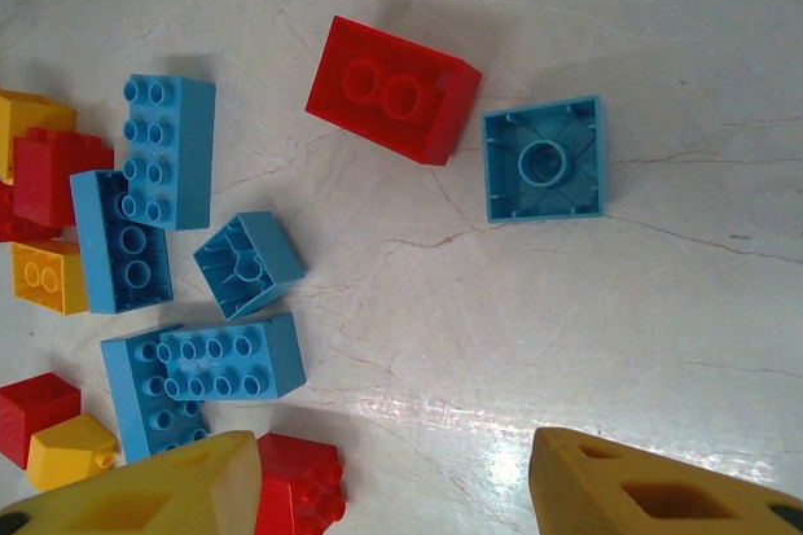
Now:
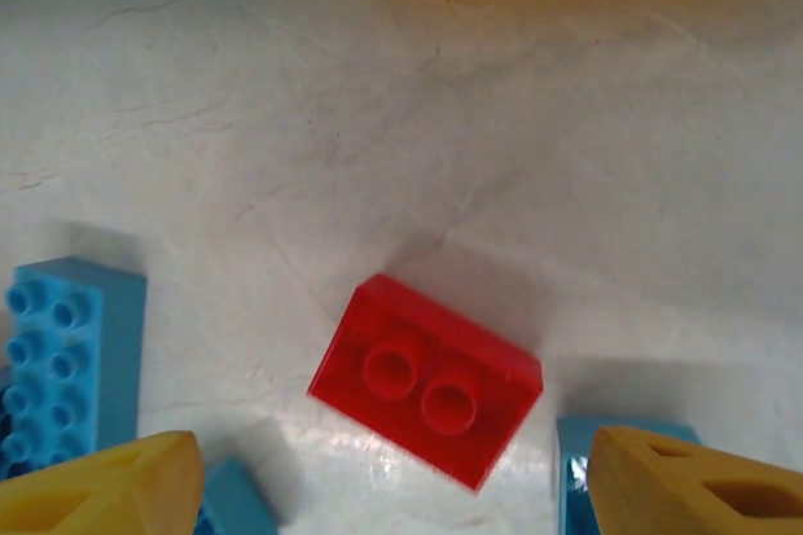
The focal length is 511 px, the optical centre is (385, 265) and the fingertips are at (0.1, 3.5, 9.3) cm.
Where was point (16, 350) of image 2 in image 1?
[129, 129]
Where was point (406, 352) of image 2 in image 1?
[369, 61]
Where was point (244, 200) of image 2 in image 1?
[276, 6]
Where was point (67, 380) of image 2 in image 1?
[158, 146]
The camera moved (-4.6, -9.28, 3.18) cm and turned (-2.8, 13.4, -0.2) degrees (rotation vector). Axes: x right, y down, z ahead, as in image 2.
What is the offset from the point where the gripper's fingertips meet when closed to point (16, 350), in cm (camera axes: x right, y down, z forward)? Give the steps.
Match in image 1: (129, 129)
Lens distortion: small
Corrected for the turn = (129, 129) rotated by (2.8, -13.4, 0.2) degrees = (-49, 75)
Shift in y = 75 − 350 = -275 px
Pixels from centre = 75 − 265 = -190 px
Depth = (focal length × move down − pixels from centre × move ahead) ÷ shift = (511 × (-9.28) − (-190) × 3.18) ÷ (-275) = (-4742.08 − (-604.2)) ÷ (-275) = -4137.88 ÷ (-275) = 15.0 cm
Right of the camera ≈ -11.0 cm
Down from the camera ≈ 2.5 cm
Offset = (right, down, depth) − fingertips = (-11.0, 2.5, 15.0) − (0.1, 3.5, 9.3) = (-11.1, -1.0, 5.7) cm
Would closing now pinch that exact spot? no
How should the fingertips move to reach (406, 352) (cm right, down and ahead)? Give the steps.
Match in image 1: (369, 61)
Lens distortion: small
Corrected for the turn = (369, 61) rotated by (2.8, -13.4, 0.2) degrees = (245, 23)
Shift in y = 23 − 352 = -329 px
Pixels from centre = 23 − 265 = -242 px
Depth = (focal length × move down − pixels from centre × move ahead) ÷ shift = (511 × (-9.28) − (-242) × 3.18) ÷ (-329) = (-4742.08 − (-769.56)) ÷ (-329) = -3972.52 ÷ (-329) = 12.1 cm
Right of the camera = (x − centre x) × depth ÷ focal length = (406 − 385) × 12.1 ÷ 511 = 0.5 cm
Down from the camera = (y − centre y) × depth ÷ focal length = (352 − 265) × 12.1 ÷ 511 = 2.1 cm
Offset = (right, down, depth) − fingertips = (0.5, 2.1, 12.1) − (0.1, 3.5, 9.3) = (0.4, -1.4, 2.8) cm
Would closing now pinch that exact spot? no
